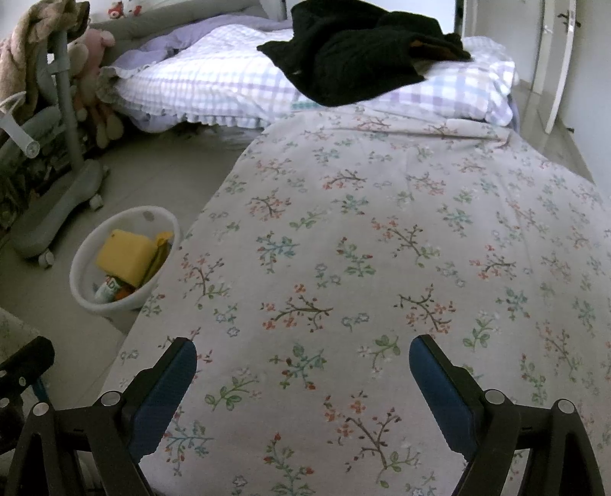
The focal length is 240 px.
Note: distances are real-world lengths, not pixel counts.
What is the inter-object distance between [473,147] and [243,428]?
0.51m

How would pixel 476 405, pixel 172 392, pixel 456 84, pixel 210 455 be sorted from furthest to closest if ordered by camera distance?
pixel 456 84 → pixel 210 455 → pixel 172 392 → pixel 476 405

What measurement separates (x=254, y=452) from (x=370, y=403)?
4.17 inches

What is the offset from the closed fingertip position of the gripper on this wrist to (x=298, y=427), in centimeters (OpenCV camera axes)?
(-0.2, 10.3, 3.8)

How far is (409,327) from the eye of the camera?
213 millimetres

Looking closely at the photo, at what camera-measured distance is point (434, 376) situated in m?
0.08

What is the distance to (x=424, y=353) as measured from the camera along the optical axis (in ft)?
0.30

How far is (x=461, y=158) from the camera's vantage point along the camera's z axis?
33.0 centimetres

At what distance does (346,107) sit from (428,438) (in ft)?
1.60

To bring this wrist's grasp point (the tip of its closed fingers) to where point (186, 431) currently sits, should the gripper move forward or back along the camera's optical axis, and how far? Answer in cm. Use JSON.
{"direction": "forward", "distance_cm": 3.5}

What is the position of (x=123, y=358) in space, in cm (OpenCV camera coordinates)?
(-20.8, 12.2, 21.9)

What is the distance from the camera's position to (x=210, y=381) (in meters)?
0.20

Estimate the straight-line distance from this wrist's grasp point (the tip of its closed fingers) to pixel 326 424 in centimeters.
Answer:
10.8

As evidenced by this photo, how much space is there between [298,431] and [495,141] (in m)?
0.50

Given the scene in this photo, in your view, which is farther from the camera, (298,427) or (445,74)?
(445,74)

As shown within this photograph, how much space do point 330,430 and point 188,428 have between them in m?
0.13

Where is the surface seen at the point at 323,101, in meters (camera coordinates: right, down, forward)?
(0.046, -0.304, 0.414)

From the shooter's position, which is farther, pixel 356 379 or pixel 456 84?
pixel 456 84

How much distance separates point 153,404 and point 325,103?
50.5cm

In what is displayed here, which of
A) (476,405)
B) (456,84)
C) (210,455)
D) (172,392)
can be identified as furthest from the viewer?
(456,84)

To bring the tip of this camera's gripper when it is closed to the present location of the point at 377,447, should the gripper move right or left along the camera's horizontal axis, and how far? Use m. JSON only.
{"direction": "right", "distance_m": 0.060}

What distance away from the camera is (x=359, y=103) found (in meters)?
0.38

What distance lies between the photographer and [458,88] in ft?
0.89

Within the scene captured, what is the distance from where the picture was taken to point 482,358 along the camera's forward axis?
179 mm

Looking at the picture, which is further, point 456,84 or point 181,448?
point 456,84

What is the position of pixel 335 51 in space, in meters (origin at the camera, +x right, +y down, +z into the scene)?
(0.069, -0.397, 0.352)

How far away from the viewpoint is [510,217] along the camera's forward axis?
252 mm
